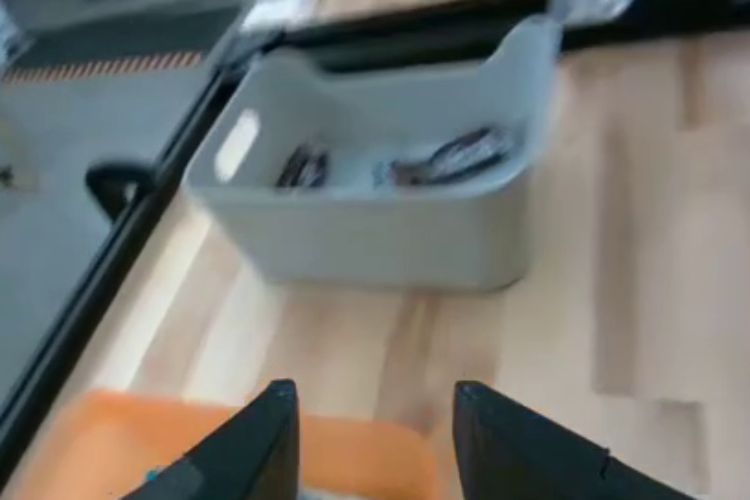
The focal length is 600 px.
**What distance along the pointing axis separates the jaws from the orange tray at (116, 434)? Tell me briefly.**
6.2 inches or so.

**How far do the fingertips need to slide left or right to match up with the orange tray? Tell me briefly.**
4.4 inches left, approximately.

